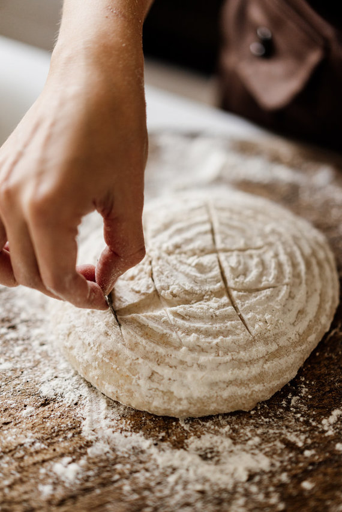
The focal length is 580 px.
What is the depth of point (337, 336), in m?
0.426
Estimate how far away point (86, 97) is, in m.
0.316
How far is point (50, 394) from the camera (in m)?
0.392
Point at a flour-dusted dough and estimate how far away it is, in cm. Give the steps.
Position in the image: (207, 307)
Endpoints: (82, 374), (327, 245)
Size in pixels = √((327 - 82)² + (374 - 245)²) = 277 px
Physical size ≈ 19.0 cm
Depth = focal length × physical size / size in pixels = 580 × 19.0 / 277 = 39.8 cm
